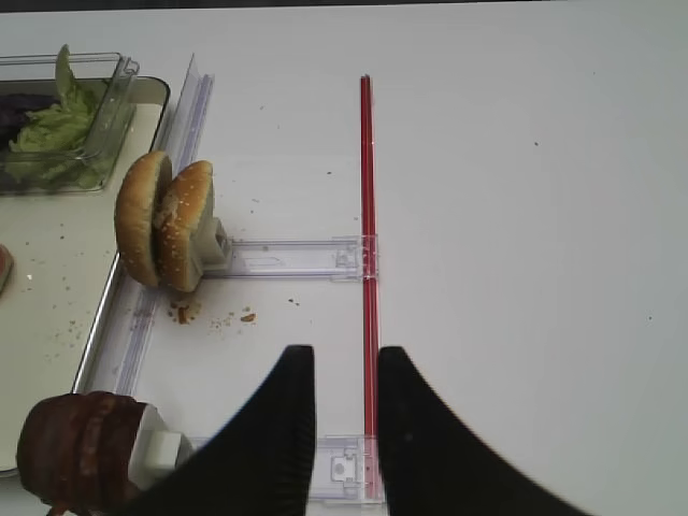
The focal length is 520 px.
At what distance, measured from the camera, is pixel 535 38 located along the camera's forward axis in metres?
0.555

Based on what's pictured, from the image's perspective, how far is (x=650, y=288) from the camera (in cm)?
37.1

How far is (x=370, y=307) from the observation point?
1.200ft

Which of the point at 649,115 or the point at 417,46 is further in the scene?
the point at 417,46

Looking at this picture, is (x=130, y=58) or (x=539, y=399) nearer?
(x=539, y=399)

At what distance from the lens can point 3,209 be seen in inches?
16.96

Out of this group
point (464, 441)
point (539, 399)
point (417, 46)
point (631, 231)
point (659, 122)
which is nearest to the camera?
point (464, 441)

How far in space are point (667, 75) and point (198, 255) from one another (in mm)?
474

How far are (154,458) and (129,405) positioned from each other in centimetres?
2.9

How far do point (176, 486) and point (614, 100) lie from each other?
0.530 meters

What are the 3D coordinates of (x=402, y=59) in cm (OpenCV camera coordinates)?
(5.7, -18.6, 53.8)

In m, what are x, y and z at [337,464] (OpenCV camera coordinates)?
(-0.006, 0.130, 0.308)

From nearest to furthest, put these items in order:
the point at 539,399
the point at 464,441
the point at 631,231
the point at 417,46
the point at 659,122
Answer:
the point at 464,441 < the point at 539,399 < the point at 631,231 < the point at 659,122 < the point at 417,46

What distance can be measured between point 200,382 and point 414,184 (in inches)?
8.85

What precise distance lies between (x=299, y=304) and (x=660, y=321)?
24.5cm

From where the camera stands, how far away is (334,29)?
576 millimetres

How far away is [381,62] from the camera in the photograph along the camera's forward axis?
536 millimetres

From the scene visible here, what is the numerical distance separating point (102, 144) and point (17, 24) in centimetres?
28.9

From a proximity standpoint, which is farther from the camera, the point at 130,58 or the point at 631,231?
the point at 130,58

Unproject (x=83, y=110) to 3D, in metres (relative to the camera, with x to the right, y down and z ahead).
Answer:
(-0.223, -0.111, 0.448)

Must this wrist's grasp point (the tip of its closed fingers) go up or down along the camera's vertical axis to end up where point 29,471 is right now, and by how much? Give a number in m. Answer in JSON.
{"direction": "down", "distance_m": 0.084}

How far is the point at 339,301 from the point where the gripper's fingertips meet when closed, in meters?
0.249

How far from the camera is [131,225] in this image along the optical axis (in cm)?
30.8

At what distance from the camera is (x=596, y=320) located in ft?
1.169

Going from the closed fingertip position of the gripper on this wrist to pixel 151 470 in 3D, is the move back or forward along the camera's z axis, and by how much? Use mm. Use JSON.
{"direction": "forward", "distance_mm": 144}

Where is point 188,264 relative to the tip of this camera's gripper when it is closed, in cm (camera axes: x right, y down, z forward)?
(-9.8, -1.1, 20.4)

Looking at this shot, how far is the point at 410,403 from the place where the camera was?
8.9cm
